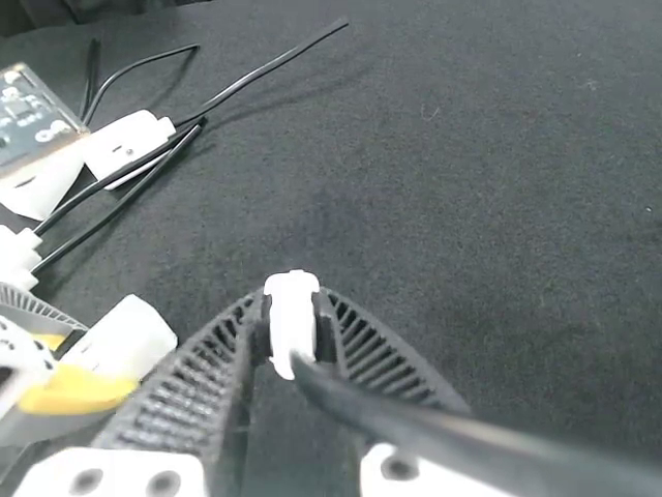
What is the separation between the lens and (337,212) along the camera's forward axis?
0.250 metres

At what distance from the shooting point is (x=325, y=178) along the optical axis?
0.868ft

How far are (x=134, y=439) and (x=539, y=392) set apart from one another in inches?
6.29

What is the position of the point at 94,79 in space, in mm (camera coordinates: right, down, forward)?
(-174, -123, 358)

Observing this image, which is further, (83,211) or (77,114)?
(77,114)

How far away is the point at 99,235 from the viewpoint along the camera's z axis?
10.67 inches

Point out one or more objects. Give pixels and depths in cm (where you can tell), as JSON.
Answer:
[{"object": "black cable", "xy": [434, 415]}, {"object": "small white two-prong plug", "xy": [292, 322], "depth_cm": 12.0}, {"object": "held socket", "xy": [122, 335], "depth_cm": 20.6}]

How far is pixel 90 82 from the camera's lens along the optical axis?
35.5 cm

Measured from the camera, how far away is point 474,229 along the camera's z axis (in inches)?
9.06

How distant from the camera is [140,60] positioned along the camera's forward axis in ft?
1.168

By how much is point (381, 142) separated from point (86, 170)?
188 mm

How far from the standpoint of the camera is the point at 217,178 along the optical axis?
27.9 centimetres

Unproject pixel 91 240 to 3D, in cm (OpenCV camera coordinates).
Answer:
(-13.4, 0.0, 27.0)

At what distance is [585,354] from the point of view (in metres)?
0.191

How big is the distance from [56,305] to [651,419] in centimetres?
27.6

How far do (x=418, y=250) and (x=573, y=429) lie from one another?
3.82 inches

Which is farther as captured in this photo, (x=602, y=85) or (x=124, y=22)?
(x=124, y=22)

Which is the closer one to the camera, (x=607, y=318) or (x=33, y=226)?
(x=607, y=318)
